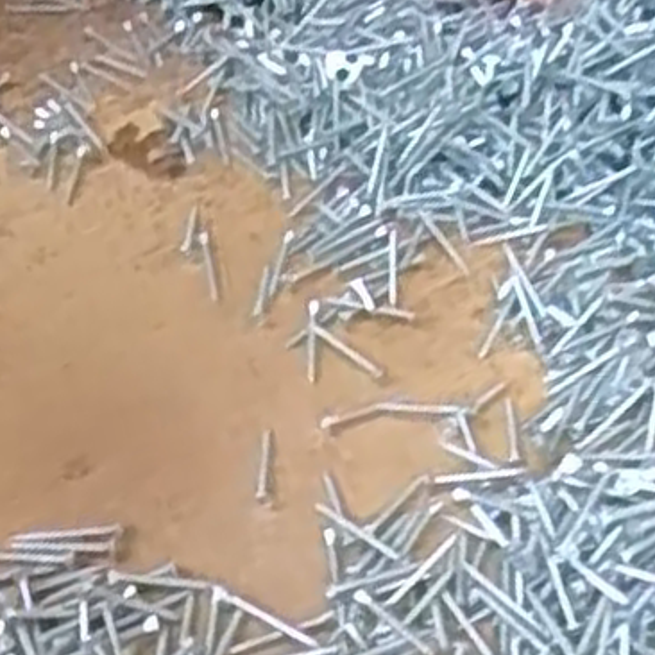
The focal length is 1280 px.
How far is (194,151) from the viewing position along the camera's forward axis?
553 mm

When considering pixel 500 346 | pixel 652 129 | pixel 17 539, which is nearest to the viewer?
pixel 17 539

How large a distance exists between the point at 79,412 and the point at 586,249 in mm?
207

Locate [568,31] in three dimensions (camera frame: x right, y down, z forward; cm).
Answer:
(10.1, -12.5, 53.9)

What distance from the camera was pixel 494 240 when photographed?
0.515 m

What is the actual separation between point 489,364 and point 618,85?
0.142 metres

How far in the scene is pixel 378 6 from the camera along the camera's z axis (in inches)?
23.44

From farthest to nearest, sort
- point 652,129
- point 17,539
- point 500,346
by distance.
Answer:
1. point 652,129
2. point 500,346
3. point 17,539

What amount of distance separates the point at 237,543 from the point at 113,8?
344 mm

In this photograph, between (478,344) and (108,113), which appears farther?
(108,113)

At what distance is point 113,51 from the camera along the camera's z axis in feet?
2.016

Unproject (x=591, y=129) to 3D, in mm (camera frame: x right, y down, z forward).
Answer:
(109, -82, 529)

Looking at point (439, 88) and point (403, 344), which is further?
point (439, 88)

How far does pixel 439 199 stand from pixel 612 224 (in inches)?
2.75

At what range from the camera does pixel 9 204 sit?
20.44 inches

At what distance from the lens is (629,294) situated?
0.488 metres

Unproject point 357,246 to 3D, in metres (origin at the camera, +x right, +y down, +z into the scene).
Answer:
(0.012, -0.032, 0.505)

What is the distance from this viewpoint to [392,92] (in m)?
0.540

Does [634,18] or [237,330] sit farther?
[634,18]

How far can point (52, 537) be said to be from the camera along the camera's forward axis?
398mm

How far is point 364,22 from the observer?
58.8cm

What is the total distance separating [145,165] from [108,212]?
34 mm

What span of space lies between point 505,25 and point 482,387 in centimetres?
17.9
